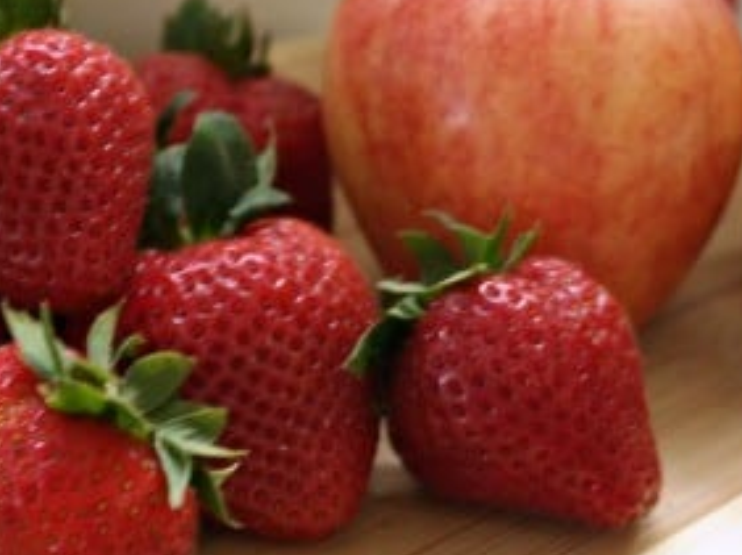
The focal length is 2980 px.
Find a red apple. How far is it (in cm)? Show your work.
Position in the image: (540, 96)
Edge pixels: (330, 32), (740, 153)
Apparent size = sqrt((740 - 330)^2 + (153 - 32)^2) = 427 px
Real size: about 7.5 cm
Distance = focal length * real size / apparent size = 2980 * 7.5 / 427 = 52.3 cm
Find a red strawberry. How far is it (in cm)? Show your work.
Position in the image: (264, 335)
Edge pixels: (196, 124), (327, 535)
Apparent size = sqrt((327 - 196)^2 + (535 - 124)^2) = 431 px
Real size: about 6.6 cm
Distance = focal length * real size / apparent size = 2980 * 6.6 / 431 = 45.6 cm
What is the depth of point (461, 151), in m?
0.519
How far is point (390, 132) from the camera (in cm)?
52.8
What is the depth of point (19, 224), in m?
0.458
